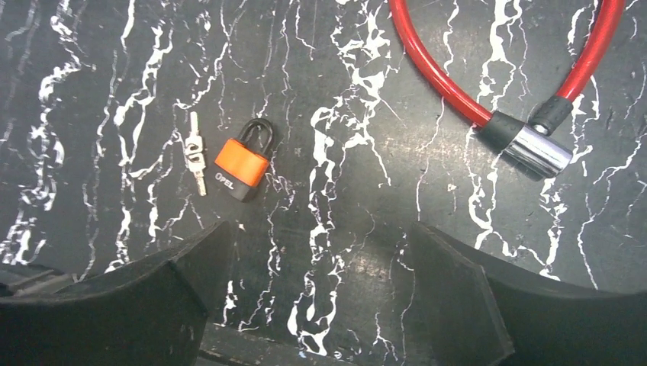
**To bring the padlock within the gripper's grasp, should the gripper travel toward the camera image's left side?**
yes

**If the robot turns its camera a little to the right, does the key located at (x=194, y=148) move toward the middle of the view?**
no

